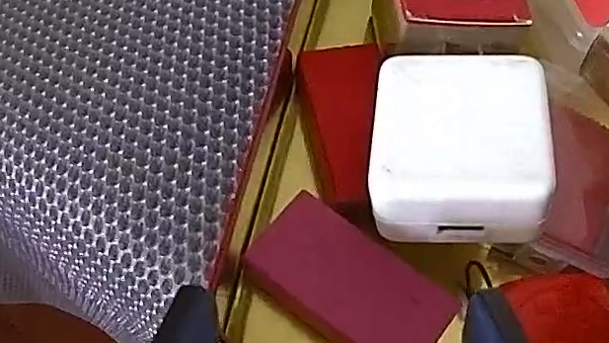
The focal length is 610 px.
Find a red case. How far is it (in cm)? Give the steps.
Position in the image: (380, 312)
Edge pixels: (318, 331), (378, 243)
Apparent span = √((378 − 318)² + (331 − 243)²) = 107 px
Actual span ≈ 3.1 cm
Distance = focal length × actual span ÷ apparent span = 610 × 3.1 ÷ 107 = 17.7 cm
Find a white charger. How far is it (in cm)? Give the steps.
Position in the image: (462, 134)
Edge pixels: (461, 55), (461, 242)
Apparent span = 242 − 55 = 187 px
Actual span ≈ 5.4 cm
Distance = focal length × actual span ÷ apparent span = 610 × 5.4 ÷ 187 = 17.6 cm
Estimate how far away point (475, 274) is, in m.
0.18
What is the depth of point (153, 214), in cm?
19.6
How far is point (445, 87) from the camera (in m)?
0.17
